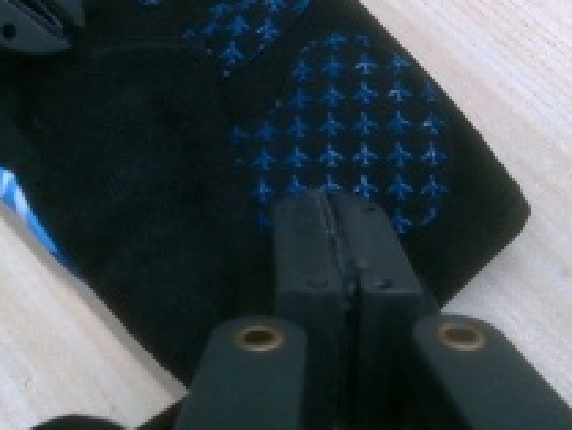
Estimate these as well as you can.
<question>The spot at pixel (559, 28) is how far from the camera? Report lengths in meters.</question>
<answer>Approx. 0.147 m.</answer>
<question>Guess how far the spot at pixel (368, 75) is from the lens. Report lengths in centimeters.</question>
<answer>Approx. 12.2 cm.</answer>
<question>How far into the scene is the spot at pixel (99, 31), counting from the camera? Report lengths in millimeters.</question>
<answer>Approx. 126 mm.</answer>
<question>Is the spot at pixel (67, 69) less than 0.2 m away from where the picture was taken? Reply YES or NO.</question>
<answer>YES.</answer>
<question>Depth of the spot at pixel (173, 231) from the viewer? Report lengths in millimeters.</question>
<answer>Approx. 102 mm.</answer>
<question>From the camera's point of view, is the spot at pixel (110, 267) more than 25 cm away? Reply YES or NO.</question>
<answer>NO.</answer>
